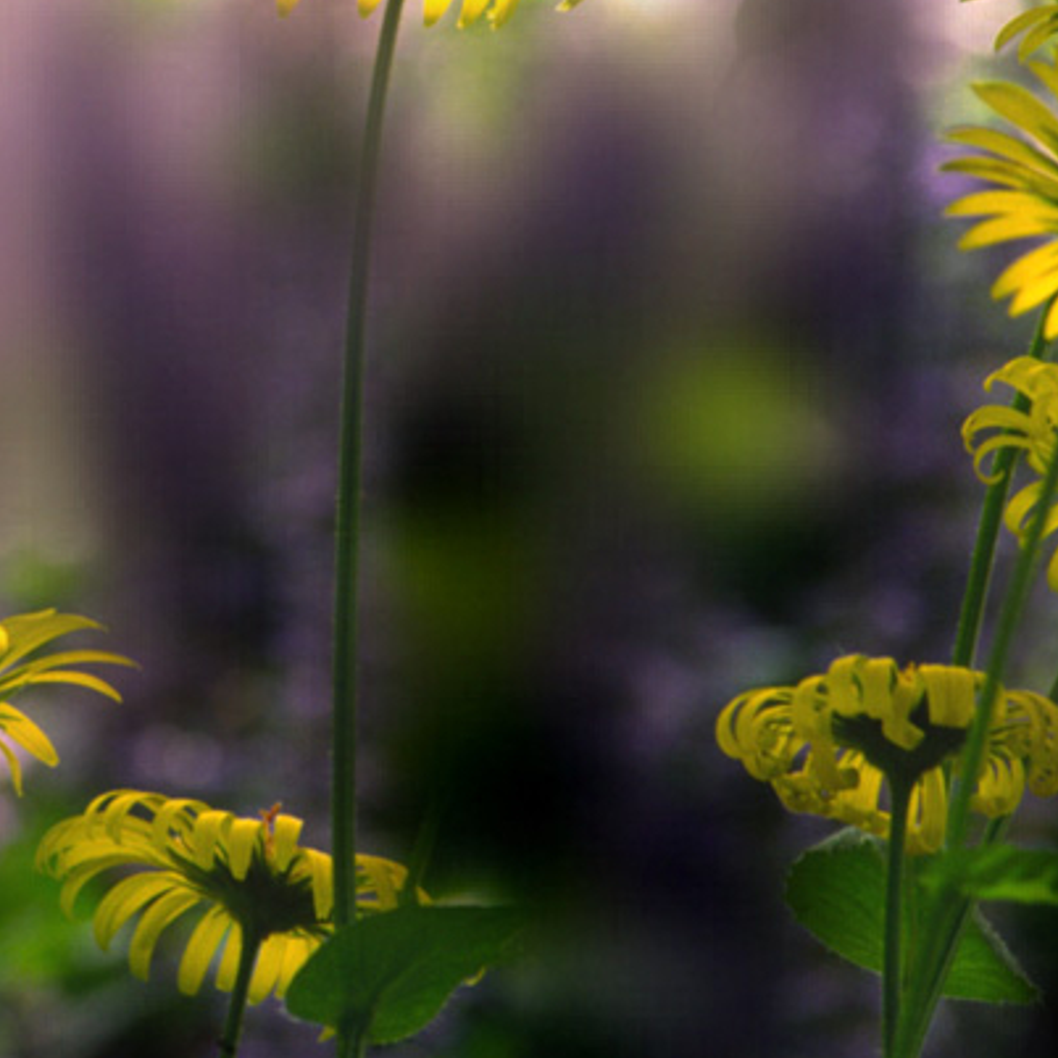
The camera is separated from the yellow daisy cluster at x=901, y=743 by 27.3 centimeters.
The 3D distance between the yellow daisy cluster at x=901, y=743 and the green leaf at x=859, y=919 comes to 2.1 centimeters.
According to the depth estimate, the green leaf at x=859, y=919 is 27.8 centimeters from the camera.
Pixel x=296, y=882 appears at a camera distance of 28.6 centimeters.
